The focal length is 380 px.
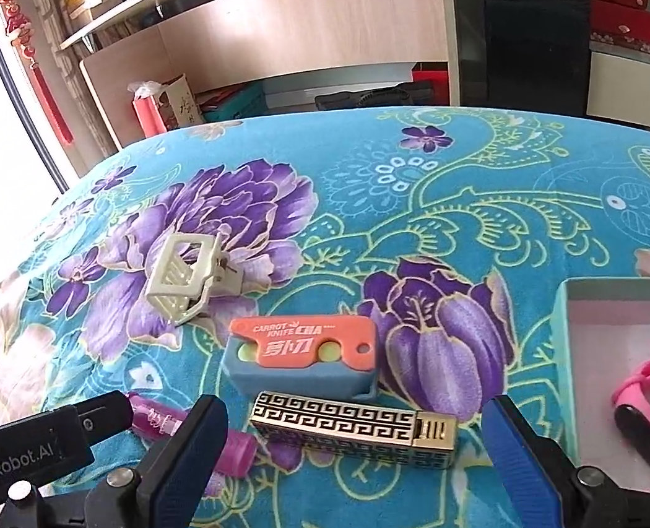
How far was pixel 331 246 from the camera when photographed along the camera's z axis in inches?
8.98

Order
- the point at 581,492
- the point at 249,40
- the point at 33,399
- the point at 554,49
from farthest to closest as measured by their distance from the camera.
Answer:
the point at 249,40
the point at 554,49
the point at 33,399
the point at 581,492

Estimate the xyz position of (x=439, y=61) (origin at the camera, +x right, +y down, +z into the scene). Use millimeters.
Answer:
(397, -742, 1189)

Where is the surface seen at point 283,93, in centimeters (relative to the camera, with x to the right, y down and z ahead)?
(-19.8, -78.9, 162.8)

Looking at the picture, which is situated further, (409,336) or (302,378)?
(409,336)

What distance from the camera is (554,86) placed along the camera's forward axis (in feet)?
3.037

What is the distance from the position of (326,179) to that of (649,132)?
32.1cm

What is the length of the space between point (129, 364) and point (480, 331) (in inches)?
7.65

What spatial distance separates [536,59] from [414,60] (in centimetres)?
44.8

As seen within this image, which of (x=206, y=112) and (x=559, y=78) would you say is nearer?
(x=559, y=78)

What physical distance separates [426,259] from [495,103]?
1099mm

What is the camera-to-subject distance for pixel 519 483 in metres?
0.075

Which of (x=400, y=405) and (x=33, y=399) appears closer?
(x=400, y=405)

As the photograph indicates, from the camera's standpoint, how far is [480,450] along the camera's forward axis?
0.127m

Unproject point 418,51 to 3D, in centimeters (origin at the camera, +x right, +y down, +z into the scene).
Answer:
(31.6, -76.6, 117.0)

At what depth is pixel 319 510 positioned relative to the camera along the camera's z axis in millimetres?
122

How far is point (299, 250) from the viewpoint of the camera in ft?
0.762

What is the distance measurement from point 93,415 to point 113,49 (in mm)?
1552

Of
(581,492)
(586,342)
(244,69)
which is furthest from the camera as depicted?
(244,69)

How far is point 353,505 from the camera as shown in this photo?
0.398 feet

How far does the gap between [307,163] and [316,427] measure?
0.750 ft

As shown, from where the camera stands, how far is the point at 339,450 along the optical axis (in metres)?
0.137

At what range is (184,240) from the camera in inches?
8.93
